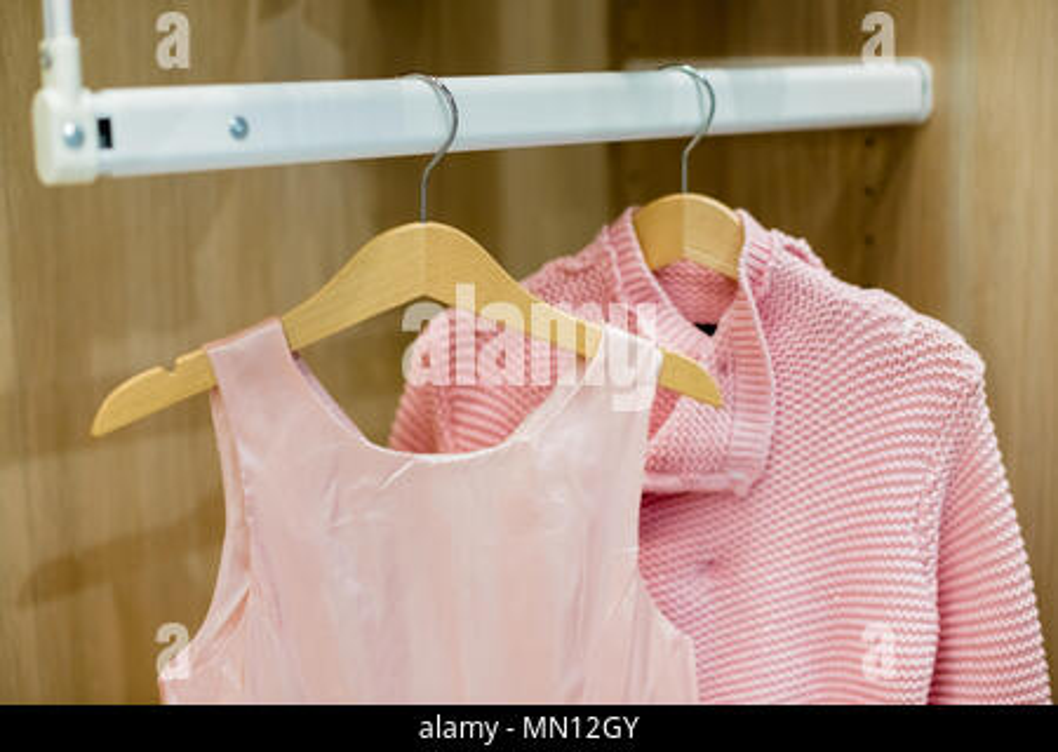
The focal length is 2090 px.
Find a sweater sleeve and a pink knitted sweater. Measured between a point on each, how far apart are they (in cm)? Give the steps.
Sweater sleeve: pixel (983, 579), depth ≈ 156.7 cm
Pink knitted sweater: pixel (791, 475), depth ≈ 160.3 cm
Gap across the image ≈ 15.9 cm
Depth gap = 160.3 − 156.7 = 3.6 cm
Straight-line distance = √(gap across the image² + depth gap²) = √(15.9² + 3.6²) = 16.3 cm
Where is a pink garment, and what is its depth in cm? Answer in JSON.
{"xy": [429, 551], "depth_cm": 148.3}
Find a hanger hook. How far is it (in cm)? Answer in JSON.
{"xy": [447, 137], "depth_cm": 145.5}
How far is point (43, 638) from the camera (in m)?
1.748
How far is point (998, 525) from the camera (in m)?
1.562
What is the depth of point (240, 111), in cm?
134.7
